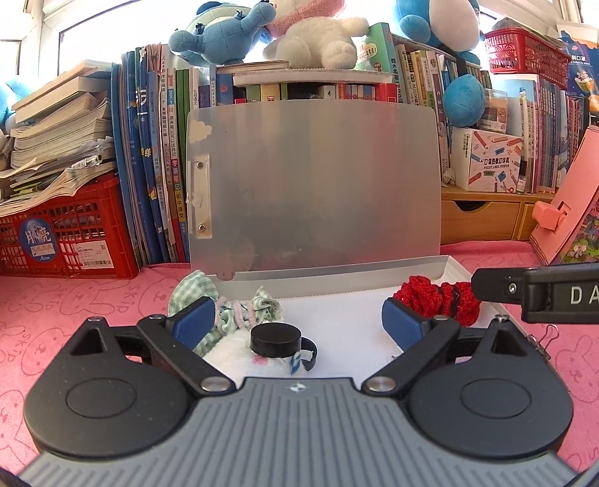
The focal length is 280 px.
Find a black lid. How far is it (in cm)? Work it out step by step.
Position in the image: (273, 340)
Endpoints: (250, 340), (301, 340)
Span in the image = 301 − 250 = 51 px
True span ≈ 3.1 cm
Depth = focal length × true span ÷ span in the image = 280 × 3.1 ÷ 51 = 17.0 cm
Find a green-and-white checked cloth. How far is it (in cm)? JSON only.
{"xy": [234, 315], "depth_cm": 21.7}
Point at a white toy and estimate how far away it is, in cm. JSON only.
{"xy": [315, 41], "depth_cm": 32.6}
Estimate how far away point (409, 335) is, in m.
0.108
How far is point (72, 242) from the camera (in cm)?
30.1
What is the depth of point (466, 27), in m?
0.309
